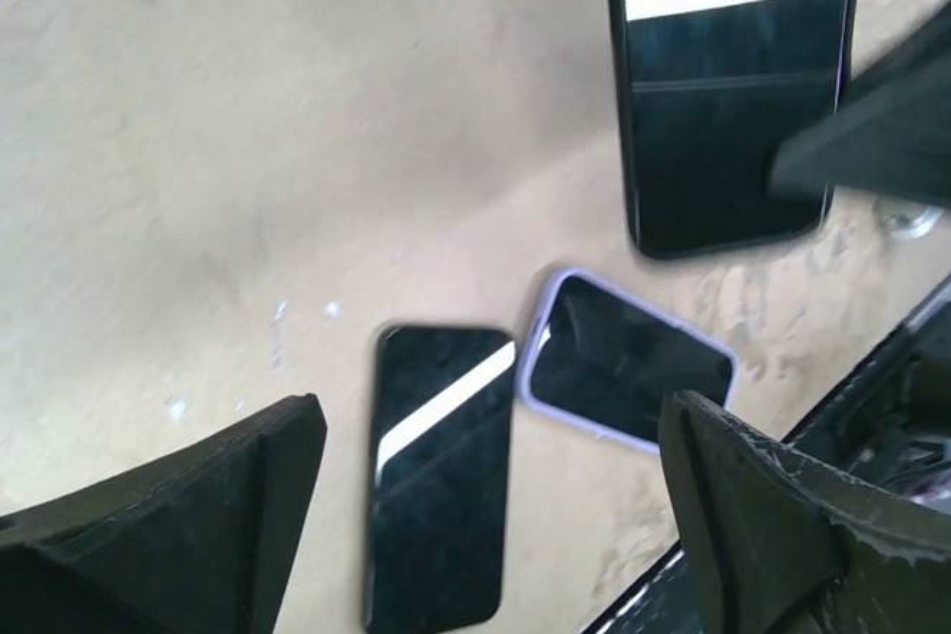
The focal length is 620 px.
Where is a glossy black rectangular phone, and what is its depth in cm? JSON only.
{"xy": [729, 19], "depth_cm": 18.6}
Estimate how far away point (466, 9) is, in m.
0.292
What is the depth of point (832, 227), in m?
0.451
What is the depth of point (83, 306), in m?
0.220
